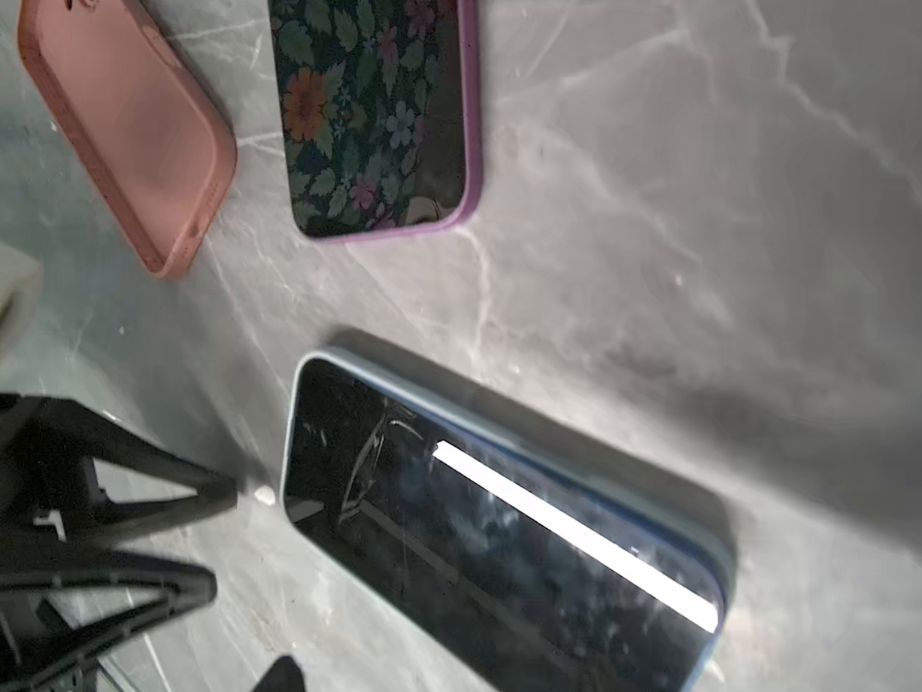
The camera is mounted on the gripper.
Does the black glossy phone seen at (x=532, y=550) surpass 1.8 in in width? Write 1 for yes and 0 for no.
1
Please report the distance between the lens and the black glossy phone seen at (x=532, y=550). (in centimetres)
Around 14.9 cm
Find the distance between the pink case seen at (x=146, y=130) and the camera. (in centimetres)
Around 22.0 cm
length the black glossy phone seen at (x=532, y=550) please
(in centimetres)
Around 14.6 cm
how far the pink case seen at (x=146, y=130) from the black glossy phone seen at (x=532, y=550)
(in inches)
Around 8.9 in
